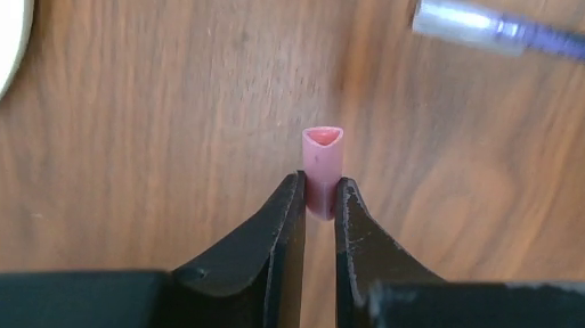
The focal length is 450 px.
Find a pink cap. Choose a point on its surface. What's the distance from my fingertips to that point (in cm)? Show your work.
Where the fingertips would meet: at (321, 186), depth ≈ 14.8 cm
Pink cap: at (322, 142), depth ≈ 14.1 cm
Ahead = object depth − fingertip depth = 14.1 − 14.8 = -0.7 cm
Right of the fingertips ≈ 0.1 cm
Down from the fingertips ≈ -1.5 cm
Total distance = √(ahead² + right² + down²) = √((-0.7)² + 0.1² + (-1.5)²) = 1.7 cm
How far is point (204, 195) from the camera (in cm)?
20.8
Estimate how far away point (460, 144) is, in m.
0.190
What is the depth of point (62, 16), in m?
0.179
